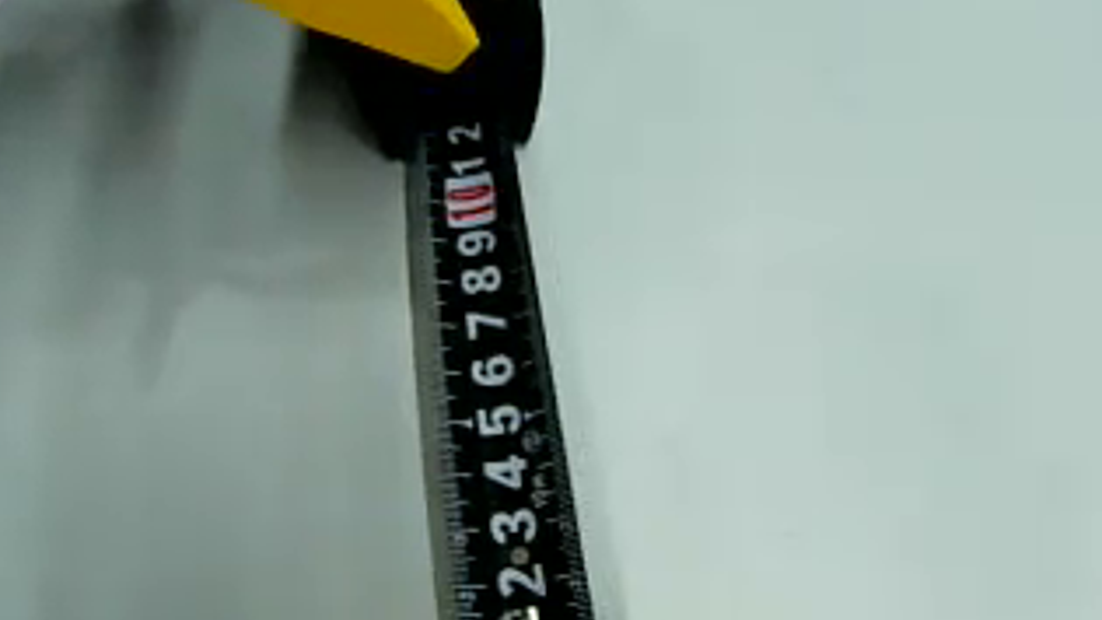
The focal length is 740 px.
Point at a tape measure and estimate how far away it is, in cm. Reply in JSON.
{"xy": [505, 513], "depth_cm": 12.0}
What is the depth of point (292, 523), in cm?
14.0
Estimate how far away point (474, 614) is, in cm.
11.1
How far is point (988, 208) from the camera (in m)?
0.173
